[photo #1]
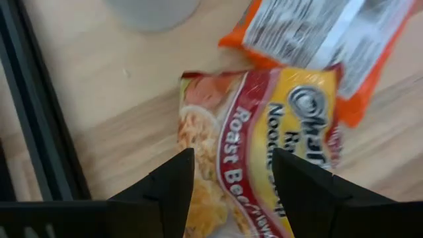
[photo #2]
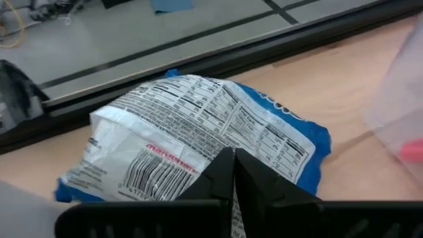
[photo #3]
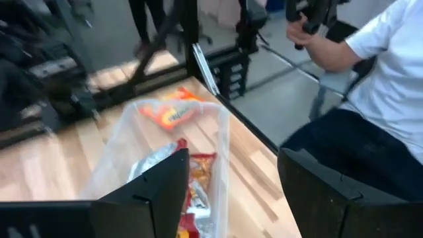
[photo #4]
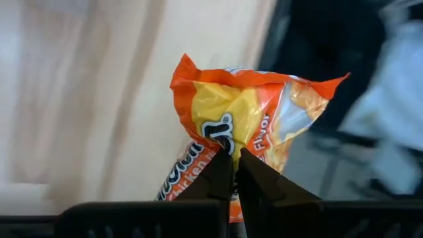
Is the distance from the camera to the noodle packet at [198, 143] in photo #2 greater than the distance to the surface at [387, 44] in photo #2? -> no
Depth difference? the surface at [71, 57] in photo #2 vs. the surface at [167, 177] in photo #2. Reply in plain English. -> Approximately 65 inches.
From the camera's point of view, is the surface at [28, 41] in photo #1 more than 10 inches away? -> no
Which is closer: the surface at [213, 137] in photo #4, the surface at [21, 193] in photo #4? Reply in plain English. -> The closer one is the surface at [213, 137] in photo #4.
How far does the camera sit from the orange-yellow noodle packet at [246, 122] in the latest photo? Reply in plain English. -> The orange-yellow noodle packet at [246, 122] in the latest photo sits about 4 inches away.
